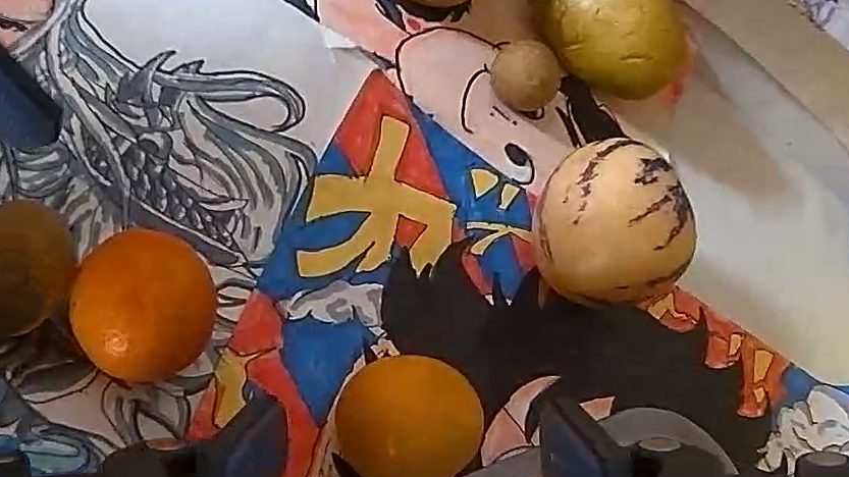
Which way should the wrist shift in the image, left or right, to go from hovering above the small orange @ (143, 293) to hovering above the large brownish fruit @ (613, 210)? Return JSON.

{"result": "right"}

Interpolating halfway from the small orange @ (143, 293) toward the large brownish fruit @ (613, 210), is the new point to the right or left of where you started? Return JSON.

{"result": "right"}

